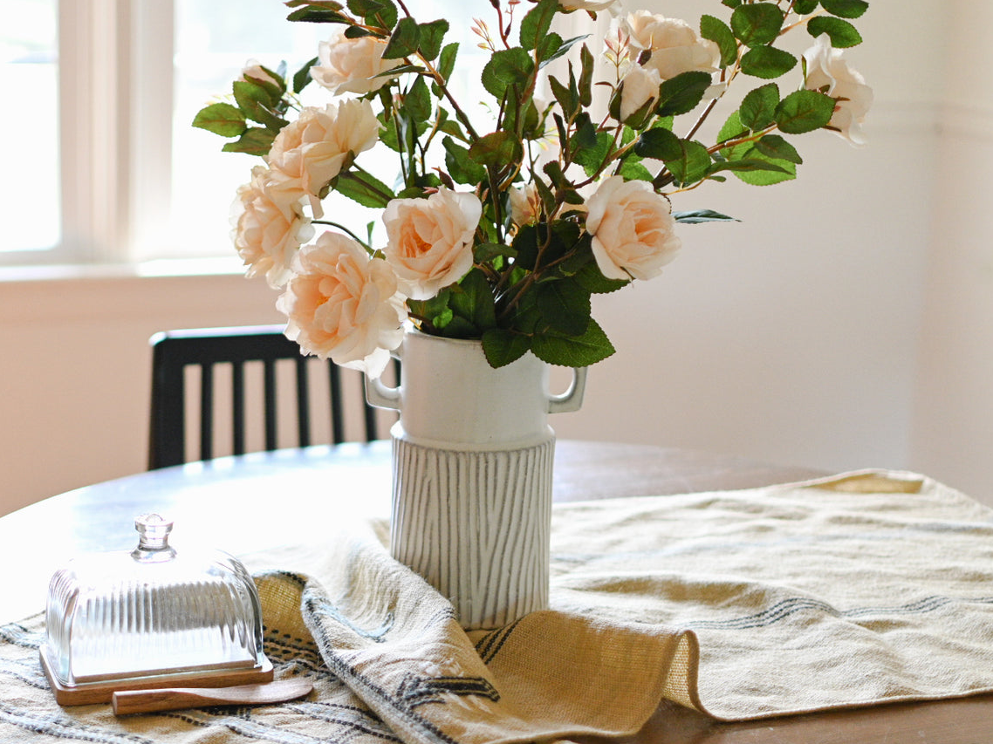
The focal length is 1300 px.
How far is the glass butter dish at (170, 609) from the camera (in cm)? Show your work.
Opposite edges: (45, 609), (261, 609)
Real span ≈ 15.8 cm
Span in the image = 261 - 45 = 216 px
Depth = focal length · real span / span in the image = 1300 · 15.8 / 216 = 95.1 cm
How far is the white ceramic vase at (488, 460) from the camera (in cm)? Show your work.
Opposite edges: (475, 341), (475, 628)
Real span ≈ 22.5 cm
Span in the image = 628 - 341 = 287 px
Depth = focal length · real span / span in the image = 1300 · 22.5 / 287 = 101.9 cm
